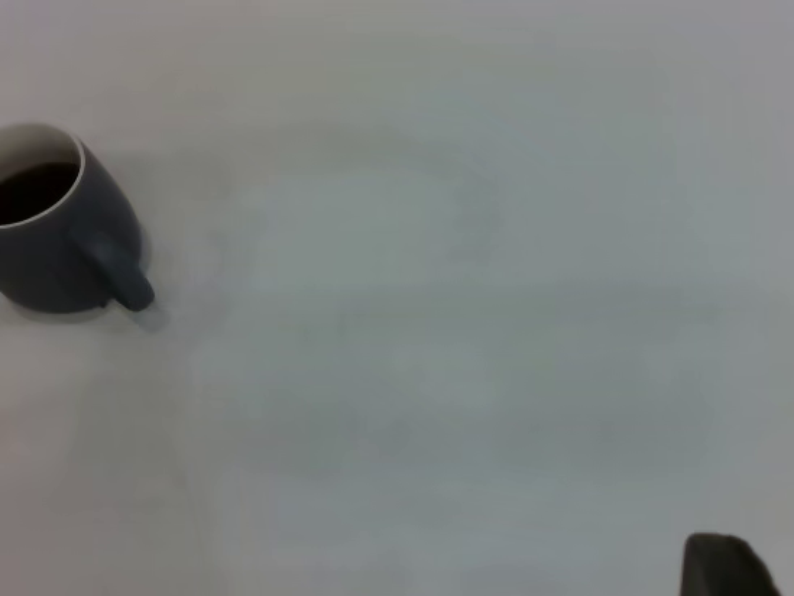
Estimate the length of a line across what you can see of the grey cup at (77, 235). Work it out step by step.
Real size ~ 10.5 cm
Endpoints: (77, 139), (77, 311)
Size in the image = 311 - 139 = 172 px
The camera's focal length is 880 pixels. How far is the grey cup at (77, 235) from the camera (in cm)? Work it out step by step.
Distance = focal length * real size / size in the image = 880 * 10.5 / 172 = 53.7 cm
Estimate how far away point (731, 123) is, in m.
0.65
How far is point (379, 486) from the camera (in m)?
0.50
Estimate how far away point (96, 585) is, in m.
0.47
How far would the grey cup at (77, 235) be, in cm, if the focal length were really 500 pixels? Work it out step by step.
Distance = focal length * real size / size in the image = 500 * 10.5 / 172 = 30.5 cm
